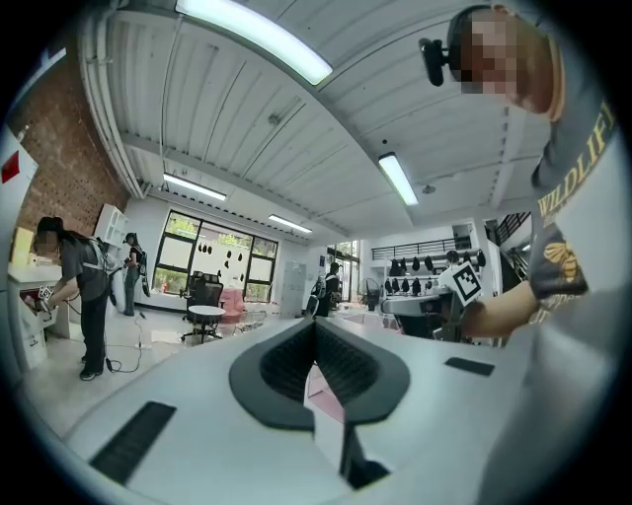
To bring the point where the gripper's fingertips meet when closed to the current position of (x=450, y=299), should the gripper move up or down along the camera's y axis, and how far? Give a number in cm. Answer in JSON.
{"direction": "down", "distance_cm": 2.9}

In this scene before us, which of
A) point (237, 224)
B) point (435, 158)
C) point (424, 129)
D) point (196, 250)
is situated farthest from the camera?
point (237, 224)

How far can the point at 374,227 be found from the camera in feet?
13.72

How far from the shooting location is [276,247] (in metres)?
5.46

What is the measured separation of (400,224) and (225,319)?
4753 millimetres

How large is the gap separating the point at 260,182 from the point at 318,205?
4.415 ft

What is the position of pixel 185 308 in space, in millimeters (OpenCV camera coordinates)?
(-3205, 1459, 2837)

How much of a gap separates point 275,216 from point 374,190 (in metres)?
2.14

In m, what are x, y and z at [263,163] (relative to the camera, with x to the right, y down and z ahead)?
(-0.826, -1.379, 2.108)

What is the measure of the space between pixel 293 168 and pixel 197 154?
1656 millimetres

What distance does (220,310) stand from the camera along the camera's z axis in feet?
6.27

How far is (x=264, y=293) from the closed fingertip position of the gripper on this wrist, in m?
5.32

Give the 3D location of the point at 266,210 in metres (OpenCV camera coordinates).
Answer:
(-1.302, -1.038, 3.785)

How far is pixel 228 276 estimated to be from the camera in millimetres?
4134

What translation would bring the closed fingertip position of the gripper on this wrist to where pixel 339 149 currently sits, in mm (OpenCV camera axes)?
(317, -1403, 1658)

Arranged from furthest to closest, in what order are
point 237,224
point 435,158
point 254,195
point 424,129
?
point 237,224, point 254,195, point 435,158, point 424,129

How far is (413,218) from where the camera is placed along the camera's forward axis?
10.752ft

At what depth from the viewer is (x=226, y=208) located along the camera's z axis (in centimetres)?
375.5

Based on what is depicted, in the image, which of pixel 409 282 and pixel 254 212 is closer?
pixel 409 282

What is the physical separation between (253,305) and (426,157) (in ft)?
16.73

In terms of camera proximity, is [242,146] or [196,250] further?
[196,250]

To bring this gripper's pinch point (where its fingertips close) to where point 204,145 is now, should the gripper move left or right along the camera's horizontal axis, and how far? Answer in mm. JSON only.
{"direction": "left", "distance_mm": 1662}

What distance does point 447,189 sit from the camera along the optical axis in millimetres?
2083

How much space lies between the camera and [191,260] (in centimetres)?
343.3

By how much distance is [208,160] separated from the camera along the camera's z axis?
1957 millimetres

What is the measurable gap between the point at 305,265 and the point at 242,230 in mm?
2504
